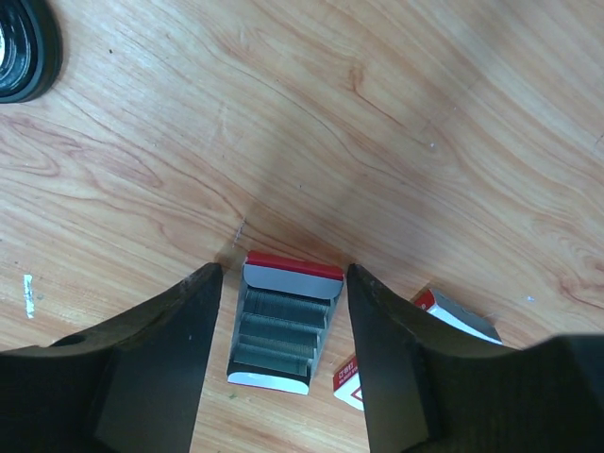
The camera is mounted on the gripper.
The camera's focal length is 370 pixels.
### Tell me the distance between the camera and point (398, 306). In inches, please. Digits only.
4

### Is it the case that point (249, 392) lies farther from the camera than point (380, 191)?
yes

### depth check: point (269, 189) vs point (310, 22), which is farther
point (269, 189)

